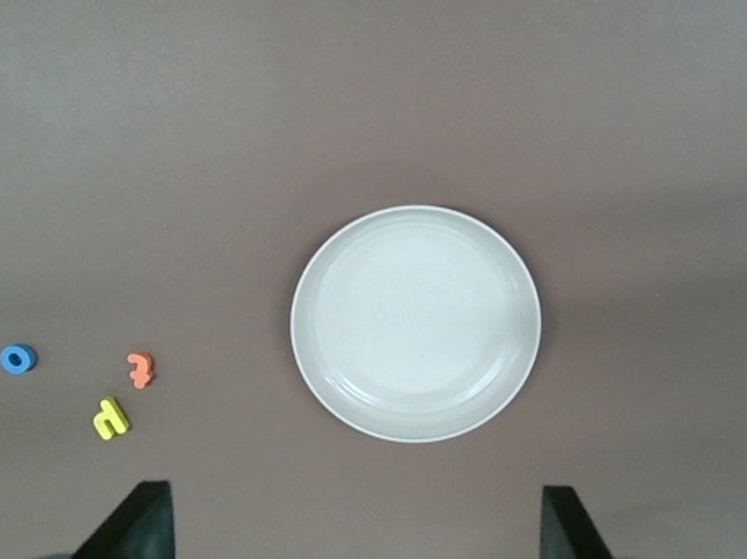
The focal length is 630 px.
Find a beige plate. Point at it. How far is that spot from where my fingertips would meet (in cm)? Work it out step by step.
Where the fingertips would meet: pixel (362, 499), depth ≈ 16.4 cm
Beige plate: pixel (414, 321), depth ≈ 51.7 cm
Forward = object depth − fingertip depth = 51.7 − 16.4 = 35.3 cm
Right of the fingertips ≈ 1.9 cm
Down from the fingertips ≈ -1.9 cm
Distance = √(forward² + right² + down²) = √(35.3² + 1.9² + (-1.9)²) = 35.4 cm
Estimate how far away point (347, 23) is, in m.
0.463
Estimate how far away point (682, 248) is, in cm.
50.5
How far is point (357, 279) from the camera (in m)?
0.508
